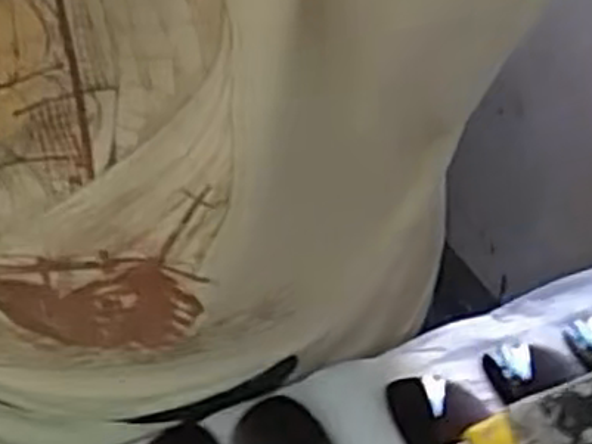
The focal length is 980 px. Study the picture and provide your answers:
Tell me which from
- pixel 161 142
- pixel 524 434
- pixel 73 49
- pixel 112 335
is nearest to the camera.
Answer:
pixel 73 49

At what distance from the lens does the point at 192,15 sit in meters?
0.278

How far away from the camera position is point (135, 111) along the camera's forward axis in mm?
301

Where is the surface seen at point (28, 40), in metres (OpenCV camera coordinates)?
(-0.073, -0.050, 0.266)

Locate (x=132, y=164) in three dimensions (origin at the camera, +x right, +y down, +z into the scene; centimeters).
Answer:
(-5.3, -1.8, 31.3)

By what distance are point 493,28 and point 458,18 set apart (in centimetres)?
1.5

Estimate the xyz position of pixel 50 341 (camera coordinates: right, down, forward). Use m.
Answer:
(-0.092, 0.045, 0.362)

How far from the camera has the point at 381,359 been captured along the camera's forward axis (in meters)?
0.478

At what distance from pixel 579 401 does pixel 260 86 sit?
0.797 ft

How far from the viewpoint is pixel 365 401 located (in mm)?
456

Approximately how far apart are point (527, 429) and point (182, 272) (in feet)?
0.610

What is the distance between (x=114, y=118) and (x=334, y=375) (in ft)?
0.675

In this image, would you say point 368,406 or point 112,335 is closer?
point 112,335

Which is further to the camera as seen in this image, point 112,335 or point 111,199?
point 112,335

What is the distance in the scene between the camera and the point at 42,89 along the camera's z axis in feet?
0.925

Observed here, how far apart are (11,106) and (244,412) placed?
8.48 inches

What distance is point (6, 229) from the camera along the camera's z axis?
1.069 feet

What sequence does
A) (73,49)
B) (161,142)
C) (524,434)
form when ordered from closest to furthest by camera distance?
(73,49), (161,142), (524,434)

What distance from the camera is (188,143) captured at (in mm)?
304

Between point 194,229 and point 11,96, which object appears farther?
point 194,229

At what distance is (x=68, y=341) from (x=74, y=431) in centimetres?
13.9

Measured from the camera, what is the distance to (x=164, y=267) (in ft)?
1.114

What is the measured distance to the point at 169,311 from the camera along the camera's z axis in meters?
0.353
